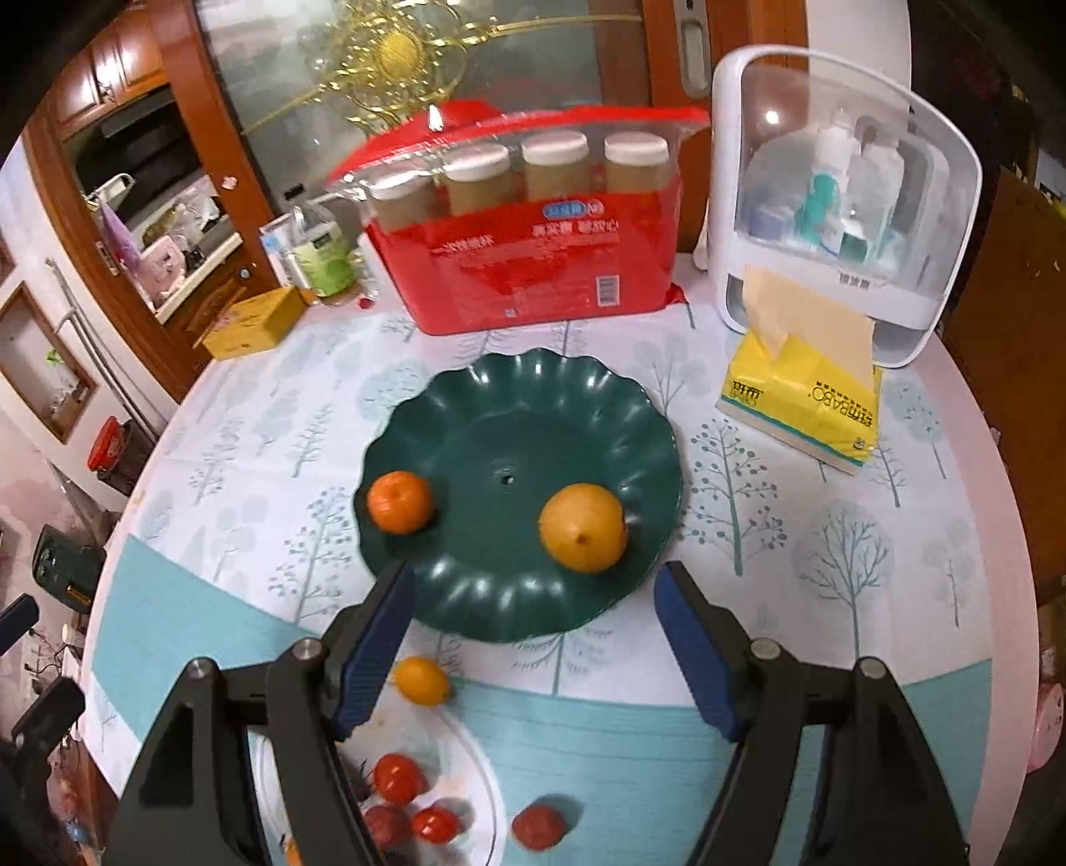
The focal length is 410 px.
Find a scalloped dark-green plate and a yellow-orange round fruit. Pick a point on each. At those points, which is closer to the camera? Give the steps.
Scalloped dark-green plate: at (518, 580), depth ≈ 25.8 cm
Yellow-orange round fruit: at (583, 526), depth ≈ 22.5 cm
Compare the depths: 22.5 < 25.8
Closer: yellow-orange round fruit
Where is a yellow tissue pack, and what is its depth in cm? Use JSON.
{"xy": [805, 406], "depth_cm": 24.9}
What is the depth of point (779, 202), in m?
0.30
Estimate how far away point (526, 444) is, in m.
0.32
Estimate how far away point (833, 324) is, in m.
0.25
